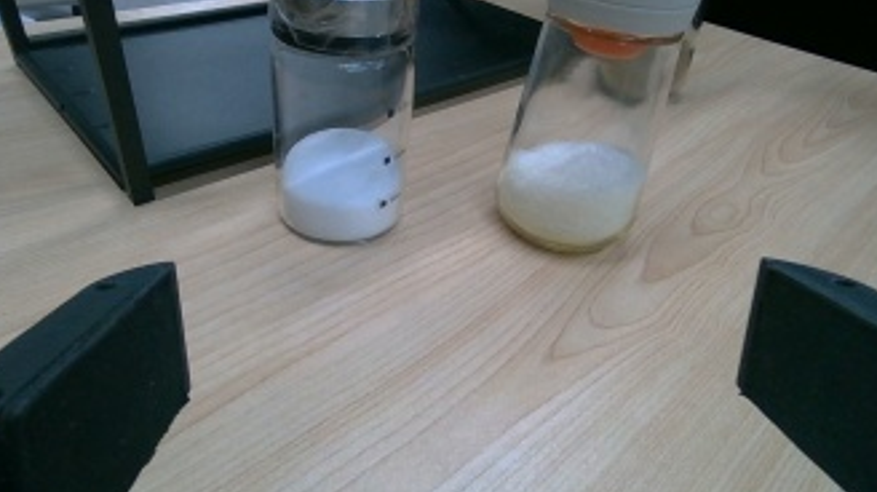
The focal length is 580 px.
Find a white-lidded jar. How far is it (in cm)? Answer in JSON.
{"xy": [597, 97], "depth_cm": 22.9}
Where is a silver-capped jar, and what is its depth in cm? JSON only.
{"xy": [343, 86], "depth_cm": 22.0}
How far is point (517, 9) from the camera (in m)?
0.577
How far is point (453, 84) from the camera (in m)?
0.392
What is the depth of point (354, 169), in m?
0.240
